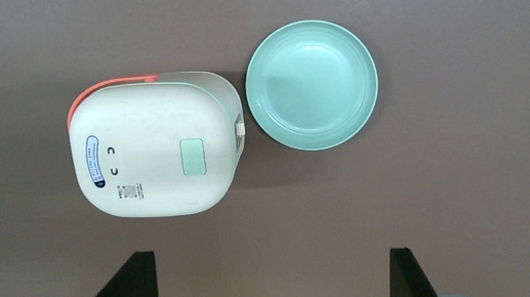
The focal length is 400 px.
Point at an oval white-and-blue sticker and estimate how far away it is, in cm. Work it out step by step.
Position in the image: (93, 162)
Opposite edges: (90, 135), (98, 187)
Apparent size = sqrt((98 - 90)^2 + (187 - 135)^2) = 53 px
Actual size ≈ 6.2 cm
Depth = focal length * actual size / apparent size = 400 * 6.2 / 53 = 46.8 cm
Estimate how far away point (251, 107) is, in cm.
60.7
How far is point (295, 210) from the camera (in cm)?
66.6
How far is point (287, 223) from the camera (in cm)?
67.2
